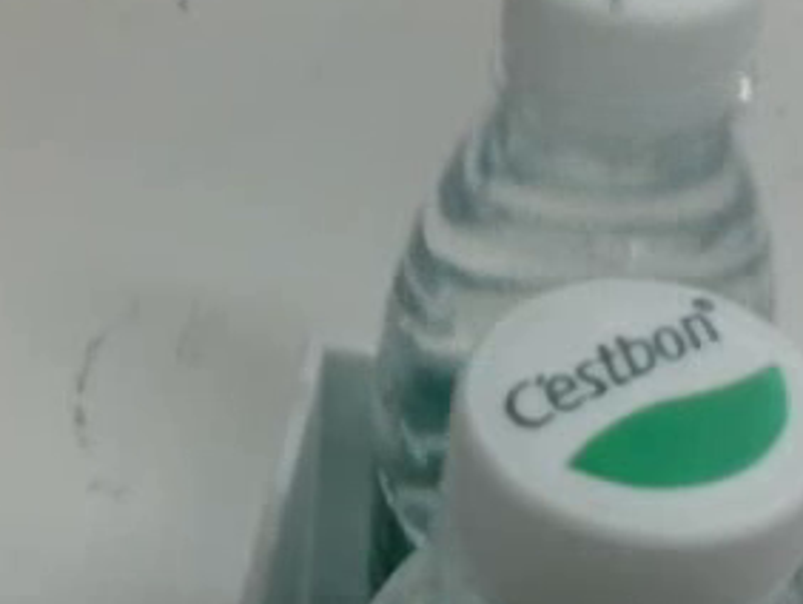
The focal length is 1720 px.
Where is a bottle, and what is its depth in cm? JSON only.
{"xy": [605, 172], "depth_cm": 22.4}
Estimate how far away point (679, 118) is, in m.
0.216
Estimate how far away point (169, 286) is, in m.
0.459
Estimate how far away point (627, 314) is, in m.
0.158
